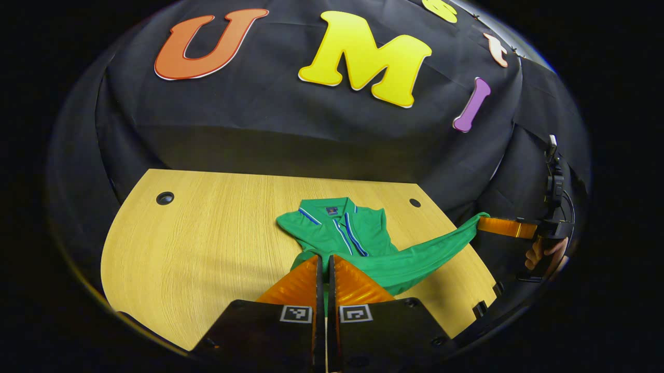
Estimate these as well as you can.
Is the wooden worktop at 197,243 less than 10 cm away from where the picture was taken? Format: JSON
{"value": false}
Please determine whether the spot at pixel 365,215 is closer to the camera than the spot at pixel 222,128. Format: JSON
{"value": false}
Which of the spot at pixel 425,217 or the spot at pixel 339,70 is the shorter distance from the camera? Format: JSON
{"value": "spot at pixel 339,70"}
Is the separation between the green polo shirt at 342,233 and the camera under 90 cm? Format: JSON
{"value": true}
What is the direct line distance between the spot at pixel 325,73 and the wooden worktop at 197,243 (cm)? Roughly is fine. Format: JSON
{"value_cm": 54}
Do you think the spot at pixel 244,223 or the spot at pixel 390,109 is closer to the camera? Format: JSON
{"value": "spot at pixel 244,223"}
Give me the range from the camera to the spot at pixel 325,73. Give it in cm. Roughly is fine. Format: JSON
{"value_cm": 32}
